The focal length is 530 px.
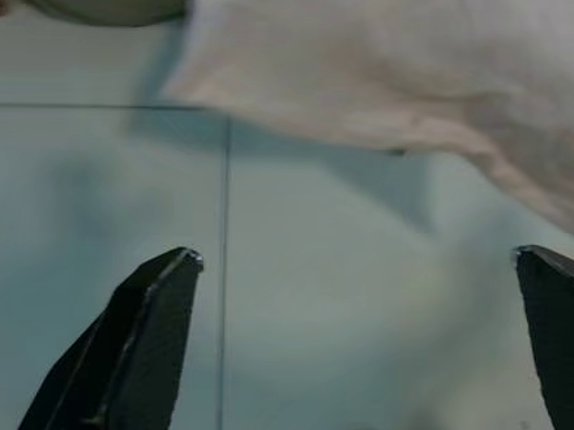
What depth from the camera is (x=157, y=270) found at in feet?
0.32

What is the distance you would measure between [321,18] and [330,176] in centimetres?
53.2

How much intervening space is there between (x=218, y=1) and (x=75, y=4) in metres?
0.54

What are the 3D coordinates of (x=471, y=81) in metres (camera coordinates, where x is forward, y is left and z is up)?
(0.336, -0.118, 0.086)

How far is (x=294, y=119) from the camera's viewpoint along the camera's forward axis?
0.39 m

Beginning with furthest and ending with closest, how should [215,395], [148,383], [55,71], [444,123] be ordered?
1. [55,71]
2. [215,395]
3. [444,123]
4. [148,383]

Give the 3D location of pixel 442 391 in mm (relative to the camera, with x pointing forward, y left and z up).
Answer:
(767, -226, -257)

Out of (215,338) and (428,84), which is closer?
(428,84)

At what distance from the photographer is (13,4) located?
3.068 feet

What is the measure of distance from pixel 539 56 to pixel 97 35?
0.81m

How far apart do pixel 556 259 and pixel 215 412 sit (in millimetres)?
697

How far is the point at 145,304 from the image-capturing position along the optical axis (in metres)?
0.09

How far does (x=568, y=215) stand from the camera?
1.351 feet

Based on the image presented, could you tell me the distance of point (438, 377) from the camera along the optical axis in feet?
2.53

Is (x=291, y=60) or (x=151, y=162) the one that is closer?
(x=291, y=60)

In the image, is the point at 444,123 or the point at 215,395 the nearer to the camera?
the point at 444,123

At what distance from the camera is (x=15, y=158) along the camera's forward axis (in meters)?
0.87

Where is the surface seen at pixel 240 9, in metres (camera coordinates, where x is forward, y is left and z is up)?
(0.324, 0.028, 0.124)

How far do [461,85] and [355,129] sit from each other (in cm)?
8.5

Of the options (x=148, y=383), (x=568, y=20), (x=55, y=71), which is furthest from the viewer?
(x=55, y=71)

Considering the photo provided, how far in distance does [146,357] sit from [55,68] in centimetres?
94.5

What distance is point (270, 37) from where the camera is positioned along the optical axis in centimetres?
33.7

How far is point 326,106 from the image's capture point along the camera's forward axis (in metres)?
0.38
